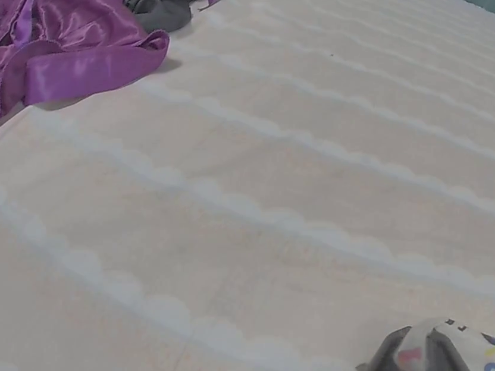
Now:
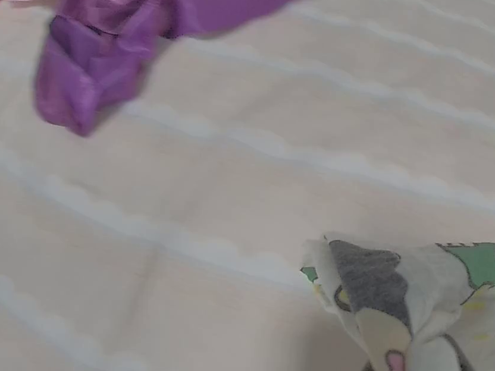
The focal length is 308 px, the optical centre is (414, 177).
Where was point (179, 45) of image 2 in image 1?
[26, 111]
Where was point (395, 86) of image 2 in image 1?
[192, 174]
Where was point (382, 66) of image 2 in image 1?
[190, 149]
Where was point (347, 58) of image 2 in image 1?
[156, 138]
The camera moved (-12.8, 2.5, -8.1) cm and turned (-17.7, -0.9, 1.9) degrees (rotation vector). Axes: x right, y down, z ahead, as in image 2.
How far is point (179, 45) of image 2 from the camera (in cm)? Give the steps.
Same point in image 1: (26, 111)
Lens distortion: too large to triangulate
Depth by eye ≈ 20.3 cm
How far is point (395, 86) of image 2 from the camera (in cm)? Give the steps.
Same point in image 1: (192, 174)
Lens distortion: too large to triangulate
Depth by eye ≈ 25.0 cm
